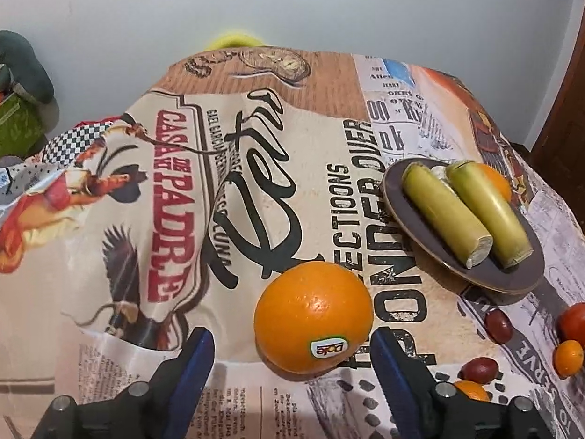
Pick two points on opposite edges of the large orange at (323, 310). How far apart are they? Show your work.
Real size ≈ 6.6 cm
Edges: (257, 351), (365, 285)
Apparent size = √((365 − 257)² + (351 − 285)²) = 127 px
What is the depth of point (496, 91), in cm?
122.0
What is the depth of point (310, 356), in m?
0.131
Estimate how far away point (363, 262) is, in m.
0.215
